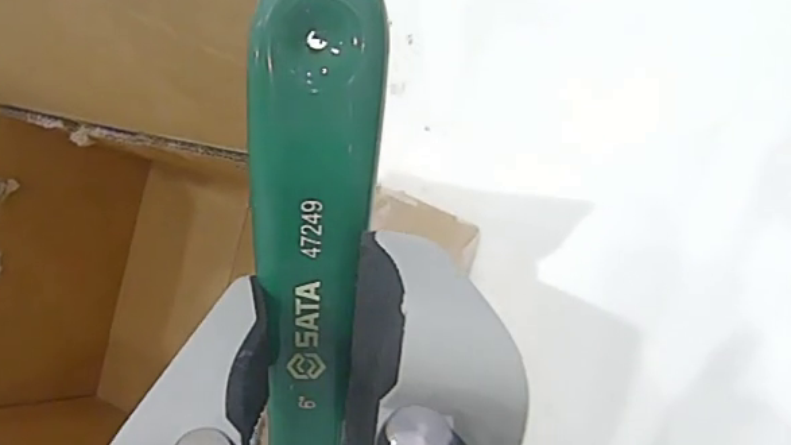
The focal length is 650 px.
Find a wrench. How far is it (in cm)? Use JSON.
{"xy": [318, 140], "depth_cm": 10.0}
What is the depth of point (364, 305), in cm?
11.3
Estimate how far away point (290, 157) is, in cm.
10.2
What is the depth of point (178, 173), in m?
0.543
